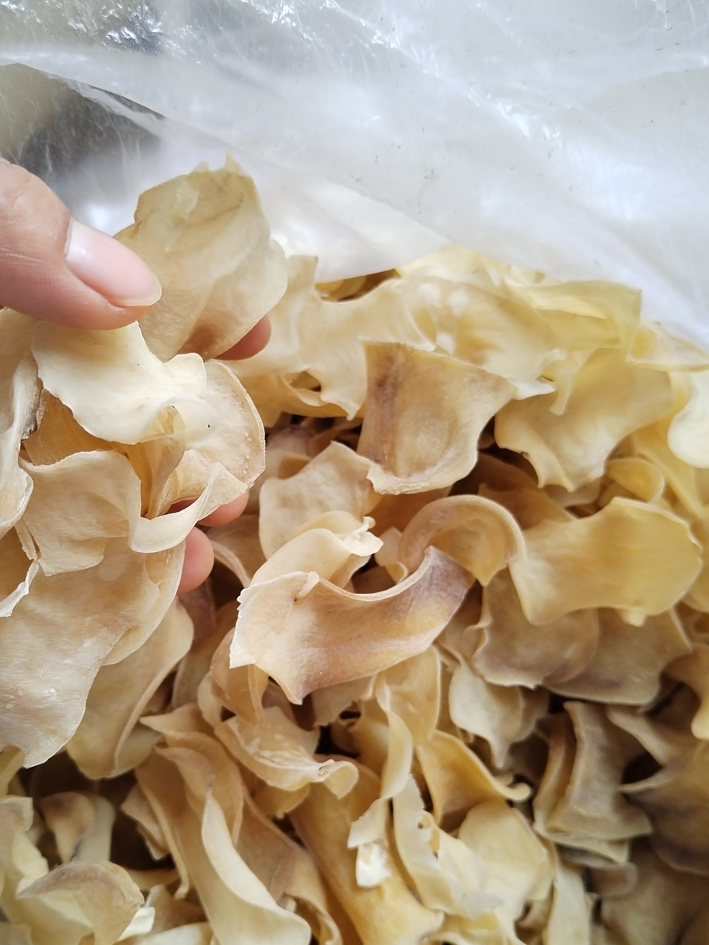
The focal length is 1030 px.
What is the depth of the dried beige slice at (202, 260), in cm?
19.8
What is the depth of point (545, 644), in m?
0.27
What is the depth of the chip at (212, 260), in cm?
19.8
